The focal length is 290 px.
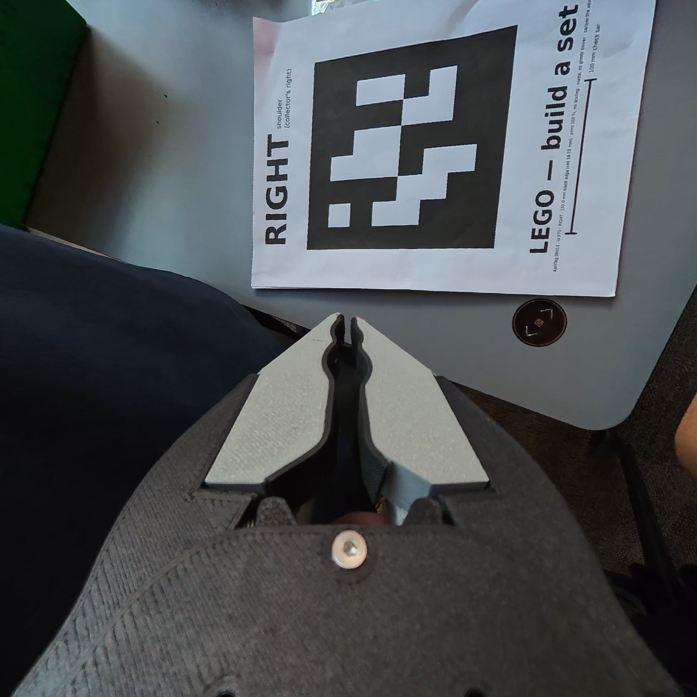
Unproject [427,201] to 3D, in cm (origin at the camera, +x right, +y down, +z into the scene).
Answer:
(6.1, -11.5, 22.8)

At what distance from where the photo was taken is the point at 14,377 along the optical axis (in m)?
0.113

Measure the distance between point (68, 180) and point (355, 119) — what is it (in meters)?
0.327

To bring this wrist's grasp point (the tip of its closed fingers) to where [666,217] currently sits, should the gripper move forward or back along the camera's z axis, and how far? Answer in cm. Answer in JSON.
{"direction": "forward", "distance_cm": 3.7}

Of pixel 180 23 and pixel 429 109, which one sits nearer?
pixel 429 109

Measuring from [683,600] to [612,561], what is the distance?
33.7cm

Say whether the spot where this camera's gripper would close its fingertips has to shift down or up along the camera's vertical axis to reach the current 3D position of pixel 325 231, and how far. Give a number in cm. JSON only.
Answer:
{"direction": "up", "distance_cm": 8.7}

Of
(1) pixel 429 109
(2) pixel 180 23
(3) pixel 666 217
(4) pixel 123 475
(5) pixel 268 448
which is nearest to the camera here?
(5) pixel 268 448

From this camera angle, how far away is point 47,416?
114mm

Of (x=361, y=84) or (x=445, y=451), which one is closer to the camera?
(x=445, y=451)

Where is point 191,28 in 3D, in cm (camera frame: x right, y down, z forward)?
(-14.5, -29.7, 27.1)

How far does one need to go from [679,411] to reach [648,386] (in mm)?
91

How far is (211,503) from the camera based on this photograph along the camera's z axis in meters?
0.060

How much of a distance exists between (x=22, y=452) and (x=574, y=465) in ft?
3.503

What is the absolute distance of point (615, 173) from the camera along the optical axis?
0.195 m

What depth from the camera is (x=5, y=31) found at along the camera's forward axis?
25.9cm

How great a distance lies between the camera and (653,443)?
76.2 cm

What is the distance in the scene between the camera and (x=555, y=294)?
20.9 centimetres

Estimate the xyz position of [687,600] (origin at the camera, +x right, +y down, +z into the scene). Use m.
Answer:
(0.595, 0.443, 0.513)

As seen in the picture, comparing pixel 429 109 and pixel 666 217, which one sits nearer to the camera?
pixel 666 217

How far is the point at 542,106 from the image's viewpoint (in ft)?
0.666

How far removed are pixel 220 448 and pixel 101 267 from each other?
0.565ft

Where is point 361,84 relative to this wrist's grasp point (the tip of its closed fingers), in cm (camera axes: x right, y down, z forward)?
(1.0, -19.8, 8.2)

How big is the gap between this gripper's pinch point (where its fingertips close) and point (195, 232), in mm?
224

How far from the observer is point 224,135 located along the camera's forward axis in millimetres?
271

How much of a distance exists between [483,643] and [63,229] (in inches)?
19.02

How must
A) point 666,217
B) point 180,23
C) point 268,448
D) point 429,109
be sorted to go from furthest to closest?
1. point 180,23
2. point 429,109
3. point 666,217
4. point 268,448
